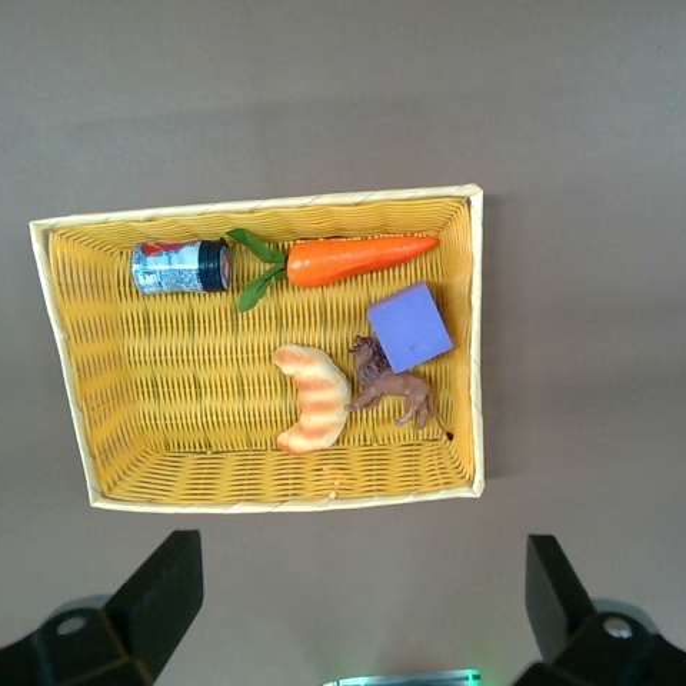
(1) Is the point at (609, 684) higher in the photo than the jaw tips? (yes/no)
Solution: No.
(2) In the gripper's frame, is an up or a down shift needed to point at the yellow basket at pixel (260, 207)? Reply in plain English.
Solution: For pointing at the yellow basket at pixel (260, 207), the required vertical shift in gripper coordinates is up.
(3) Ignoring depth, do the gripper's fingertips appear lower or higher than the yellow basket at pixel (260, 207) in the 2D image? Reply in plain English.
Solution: In the 2D image, the gripper's fingertips appear lower than the yellow basket at pixel (260, 207).
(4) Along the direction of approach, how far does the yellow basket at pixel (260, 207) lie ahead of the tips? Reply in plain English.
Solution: The gripper's remaining advance to be level with the yellow basket at pixel (260, 207) is 12.9 inches.
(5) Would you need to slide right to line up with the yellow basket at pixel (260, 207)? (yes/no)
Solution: No.
